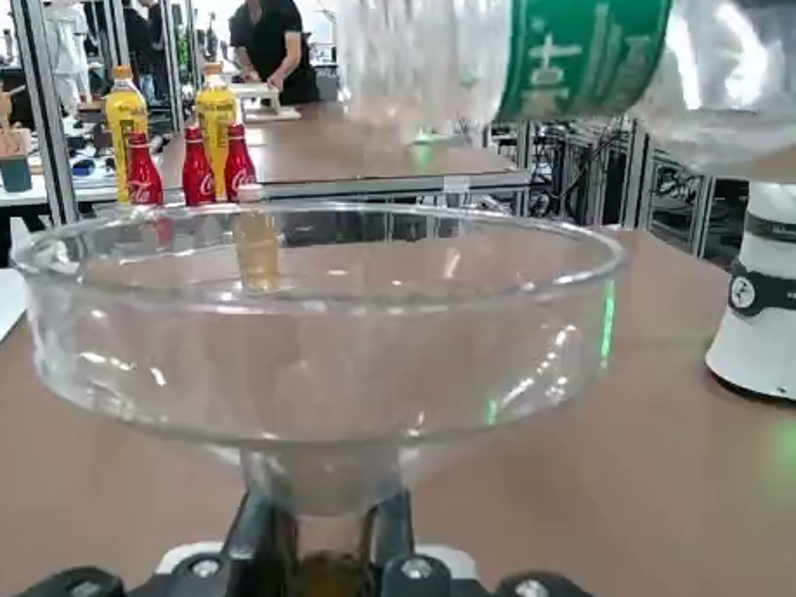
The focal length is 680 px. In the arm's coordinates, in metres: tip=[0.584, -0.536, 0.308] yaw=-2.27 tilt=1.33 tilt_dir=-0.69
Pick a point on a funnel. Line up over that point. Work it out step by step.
Funnel: pixel (330, 347)
Spot straight below the gripper: below the image
Offset right in the image ≈ 0.006 m
Offset up in the image ≈ -0.037 m (as if seen from straight overhead; perspective puts the point's pixel above the landing spot)
Image right, in the arm's axes = (cos(yaw), sin(yaw)) = (cos(-2.27), sin(-2.27)) = (-0.644, -0.765)
Image up, in the arm's axes = (-sin(yaw), cos(yaw)) = (0.765, -0.644)
Move = offset right × image right + offset up × image up = 0.006 × (-0.644, -0.765) + (-0.037) × (0.765, -0.644) = (-0.032, 0.019) m
Goal = tip + move = (0.584, -0.536) + (-0.032, 0.019) = (0.552, -0.517) m
Distance to move = √((-0.032)² + 0.019²) = 0.037 m
Lined up before moving (within 0.02 m)? 0.037 ≥ 0.02, so no
